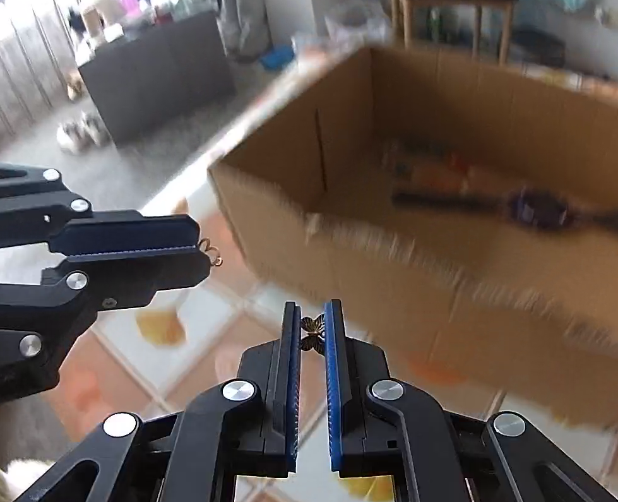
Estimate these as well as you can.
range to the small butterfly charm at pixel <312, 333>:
0.12 metres
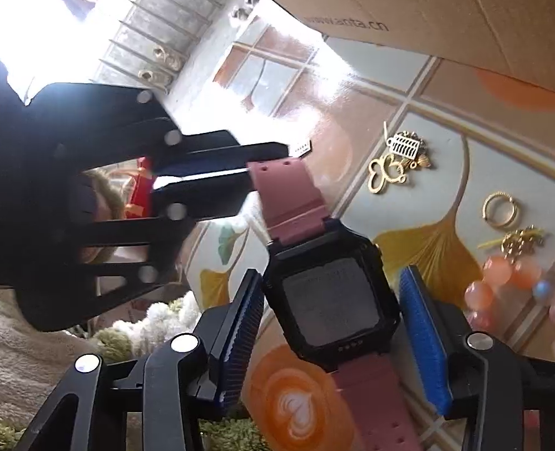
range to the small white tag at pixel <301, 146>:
0.21 metres
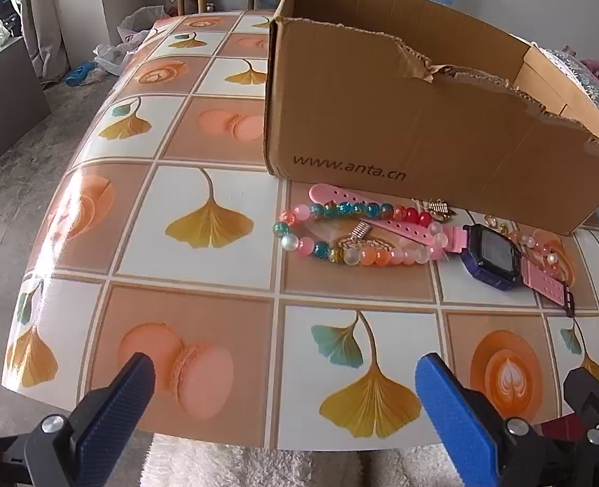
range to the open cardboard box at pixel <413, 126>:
0.18 metres
